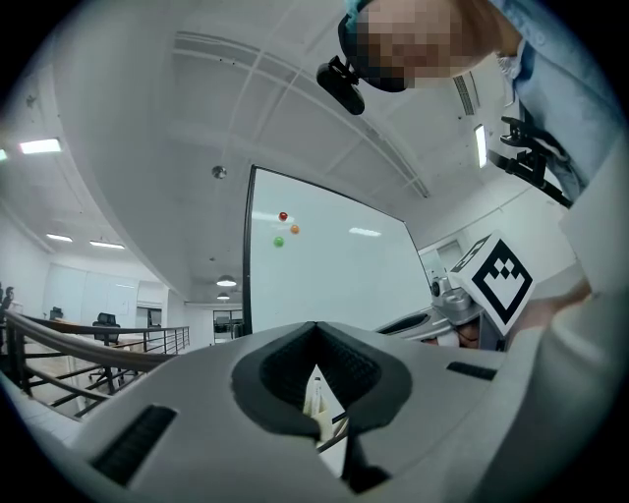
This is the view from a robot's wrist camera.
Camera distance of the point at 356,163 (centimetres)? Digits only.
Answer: 256.3
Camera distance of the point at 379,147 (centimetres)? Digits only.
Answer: 215.9
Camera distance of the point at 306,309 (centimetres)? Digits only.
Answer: 39.3
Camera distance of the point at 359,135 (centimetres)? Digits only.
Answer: 204.6
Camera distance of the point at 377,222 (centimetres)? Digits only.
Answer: 86.2
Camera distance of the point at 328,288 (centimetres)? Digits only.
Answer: 46.6
